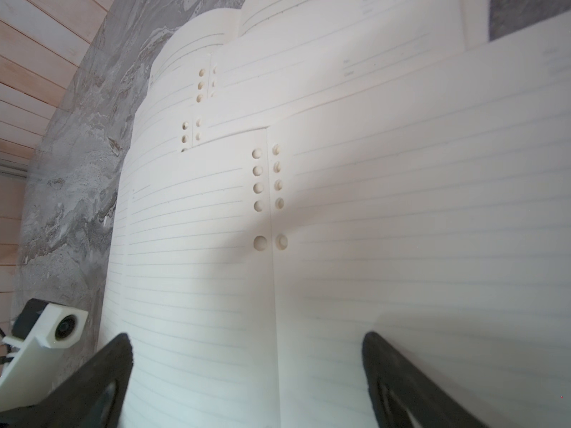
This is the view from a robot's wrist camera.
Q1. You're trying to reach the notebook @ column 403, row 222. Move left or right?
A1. right

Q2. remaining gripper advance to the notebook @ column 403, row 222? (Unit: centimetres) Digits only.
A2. 2.2

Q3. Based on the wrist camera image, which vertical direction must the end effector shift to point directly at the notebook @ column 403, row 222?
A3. up

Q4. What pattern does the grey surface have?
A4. Marble-like veins

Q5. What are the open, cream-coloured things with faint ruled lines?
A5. They are open notebooks.

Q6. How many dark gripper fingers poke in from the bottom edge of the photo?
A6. There are two dark gripper fingers.

